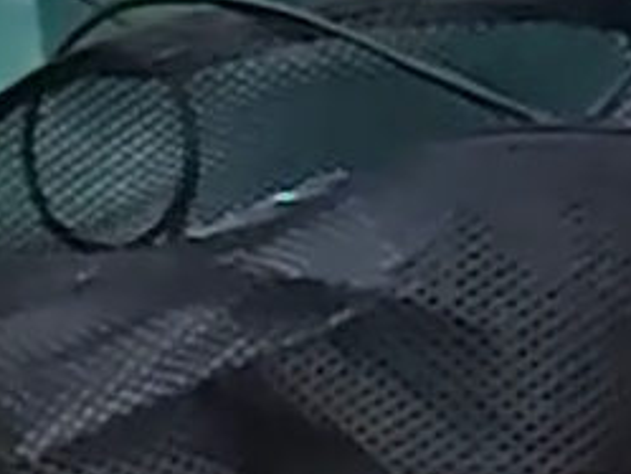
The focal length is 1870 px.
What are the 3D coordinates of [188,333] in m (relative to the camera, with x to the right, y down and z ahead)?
(-0.032, 0.024, 0.474)

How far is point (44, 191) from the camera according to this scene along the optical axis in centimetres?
54.3

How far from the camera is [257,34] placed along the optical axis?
52.6cm

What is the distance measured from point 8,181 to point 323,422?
13.9 cm

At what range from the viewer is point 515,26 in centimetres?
55.6

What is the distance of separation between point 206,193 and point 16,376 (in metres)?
0.094

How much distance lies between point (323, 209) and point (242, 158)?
46 mm

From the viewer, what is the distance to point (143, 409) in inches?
18.70

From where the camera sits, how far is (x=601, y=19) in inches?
22.08

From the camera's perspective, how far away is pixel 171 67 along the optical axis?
0.523 metres

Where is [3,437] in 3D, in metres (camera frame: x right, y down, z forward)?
(-0.079, 0.051, 0.472)

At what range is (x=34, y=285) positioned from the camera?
50.5 cm

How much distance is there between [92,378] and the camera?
47.4 centimetres

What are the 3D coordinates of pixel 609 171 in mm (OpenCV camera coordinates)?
(74, -17, 476)

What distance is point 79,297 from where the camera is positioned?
501mm

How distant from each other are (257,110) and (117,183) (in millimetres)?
47
